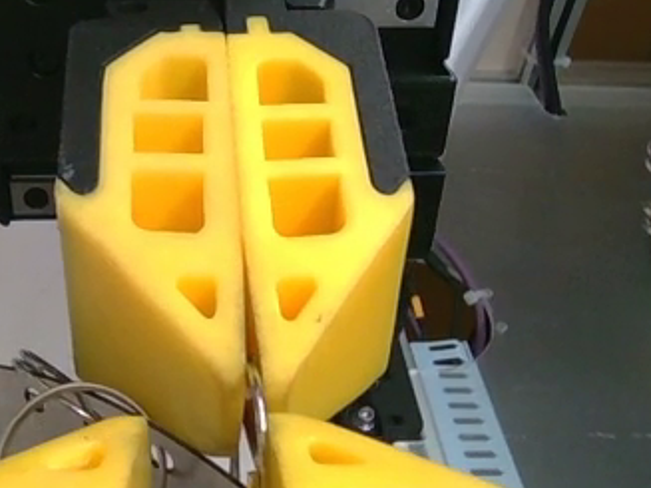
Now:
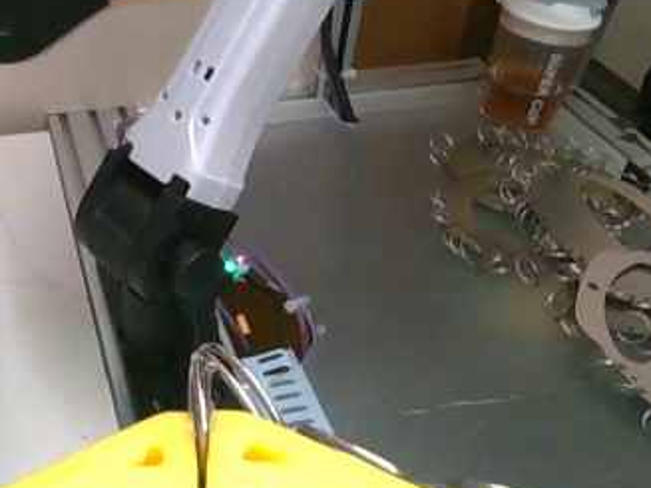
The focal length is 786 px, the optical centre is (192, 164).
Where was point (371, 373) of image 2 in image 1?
[553, 384]
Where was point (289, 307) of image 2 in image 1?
[469, 298]
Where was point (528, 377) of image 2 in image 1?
out of view
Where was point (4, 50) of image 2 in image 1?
moved
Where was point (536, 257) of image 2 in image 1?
out of view
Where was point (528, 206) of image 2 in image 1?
out of view
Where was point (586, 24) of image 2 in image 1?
out of view
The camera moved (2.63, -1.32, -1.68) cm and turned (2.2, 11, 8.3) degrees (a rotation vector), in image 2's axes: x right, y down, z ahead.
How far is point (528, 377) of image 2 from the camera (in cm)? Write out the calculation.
In image 1: out of view, so can't triangulate
Depth by eye ≈ 53.7 cm
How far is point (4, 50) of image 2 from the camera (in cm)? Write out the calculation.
In image 1: it moved, so can't triangulate
Depth by eye ≈ 28.0 cm
